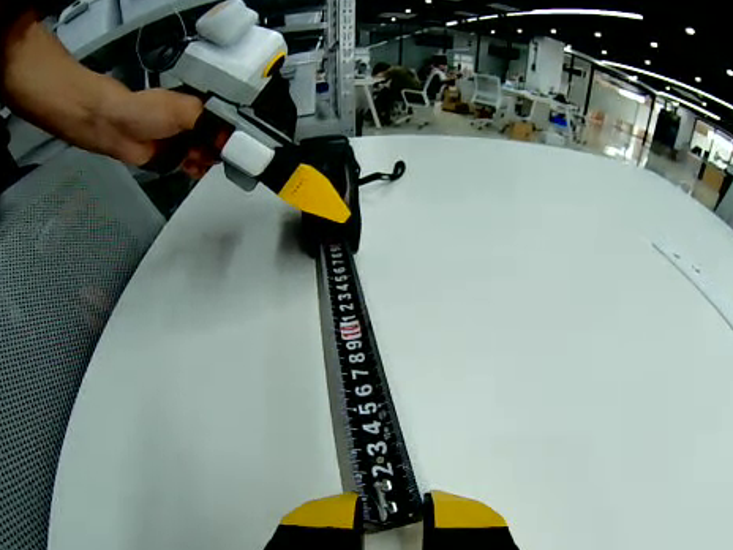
Out of the spot at pixel (157, 465) and the spot at pixel (670, 293), closest to the camera is the spot at pixel (157, 465).
Out of the spot at pixel (119, 315) and the spot at pixel (283, 440), the one further from the camera is the spot at pixel (119, 315).
The spot at pixel (481, 79) appears at a camera distance of 366.6 centimetres.
From the look of it, the spot at pixel (522, 463) is 12.0 centimetres from the camera.
The camera sees the spot at pixel (558, 484) at a depth of 10.9 centimetres.
